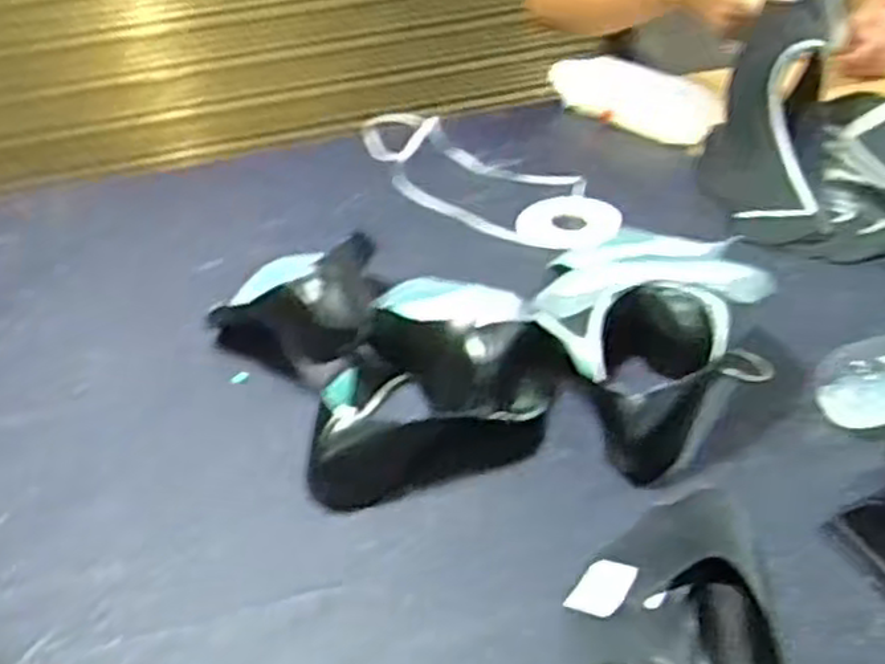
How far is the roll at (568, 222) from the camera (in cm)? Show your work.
Opposite edges: (514, 229), (622, 215)
Actual span ≈ 11.4 cm
Span in pixels = √((622 - 514)² + (229 - 215)²) = 109 px
Focal length ≈ 910 px
Depth = focal length · actual span / span in pixels = 910 · 11.4 / 109 = 95.2 cm
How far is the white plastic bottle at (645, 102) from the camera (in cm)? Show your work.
Opposite edges: (547, 73), (721, 122)
Actual span ≈ 22.4 cm
Span in pixels = √((721 - 547)² + (122 - 73)²) = 181 px
Depth = focal length · actual span / span in pixels = 910 · 22.4 / 181 = 112.6 cm
